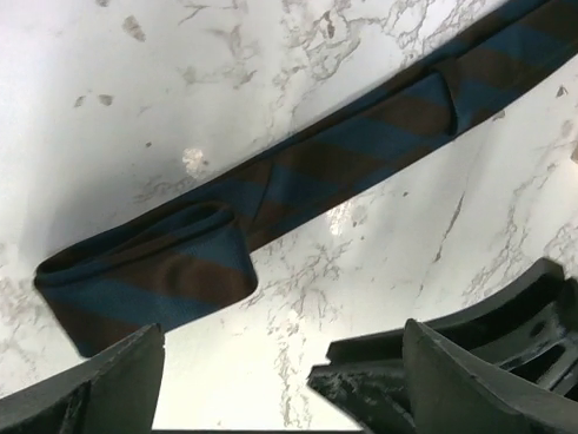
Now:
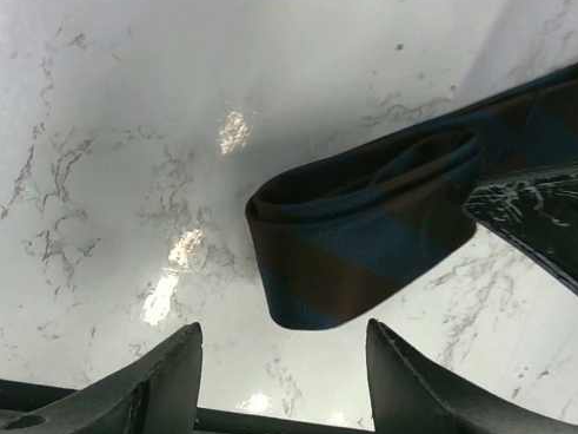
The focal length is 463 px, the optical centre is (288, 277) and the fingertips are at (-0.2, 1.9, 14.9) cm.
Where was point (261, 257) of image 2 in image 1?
[56, 313]
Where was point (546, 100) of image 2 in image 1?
[284, 159]
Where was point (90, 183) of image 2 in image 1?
out of view
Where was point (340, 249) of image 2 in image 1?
[101, 302]
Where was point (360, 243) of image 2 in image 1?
[117, 295]
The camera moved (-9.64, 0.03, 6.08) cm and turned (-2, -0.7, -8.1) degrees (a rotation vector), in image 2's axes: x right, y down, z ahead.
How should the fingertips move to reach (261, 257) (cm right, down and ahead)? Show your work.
In image 1: (56, 313)
Lens distortion: small
Without the rotation = (56, 313) rotated by (2, 0.7, 8.1) degrees = (62, 264)
Disparity in x = 62 − 261 = -199 px
Pixels from centre = 62 − 288 = -226 px
Depth = (focal length × move right − pixels from centre × move ahead) / disparity = (463 × (-9.64) − (-226) × 6.08) / (-199) = (-4463.32 − (-1374.08)) / (-199) = -3089.24 / (-199) = 15.5 cm
Right of the camera = (x − centre x) × depth / focal length = (261 − 288) × 15.5 / 463 = -0.9 cm
Down from the camera = (y − centre y) × depth / focal length = (257 − 277) × 15.5 / 463 = -0.7 cm
From the fingertips = (right, down, depth) − fingertips = (-0.9, -0.7, 15.5) − (-0.2, 1.9, 14.9) = (-0.7, -2.6, 0.6) cm
Between the fingers? no
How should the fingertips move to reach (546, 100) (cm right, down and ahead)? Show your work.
In image 1: (284, 159)
Lens distortion: small
Without the rotation = (284, 159) rotated by (2, 0.7, 8.1) degrees = (308, 143)
Disparity in x = 308 − 546 = -238 px
Pixels from centre = 308 − 288 = 20 px
Depth = (focal length × move right − pixels from centre × move ahead) / disparity = (463 × (-9.64) − 20 × 6.08) / (-238) = (-4463.32 − 121.6) / (-238) = -4584.92 / (-238) = 19.3 cm
Right of the camera ≈ 11.0 cm
Down from the camera ≈ -7.4 cm
From the fingertips = (right, down, depth) − fingertips = (11.0, -7.4, 19.3) − (-0.2, 1.9, 14.9) = (11.2, -9.3, 4.4) cm
Between the fingers? no
